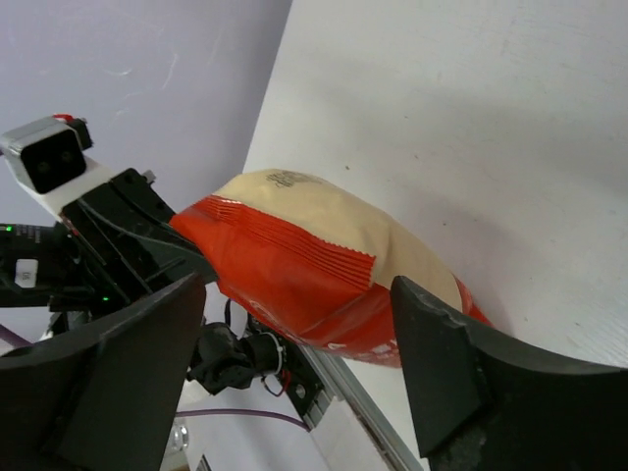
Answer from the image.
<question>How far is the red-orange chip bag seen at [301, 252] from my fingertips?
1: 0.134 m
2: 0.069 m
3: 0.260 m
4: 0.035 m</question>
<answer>4: 0.035 m</answer>
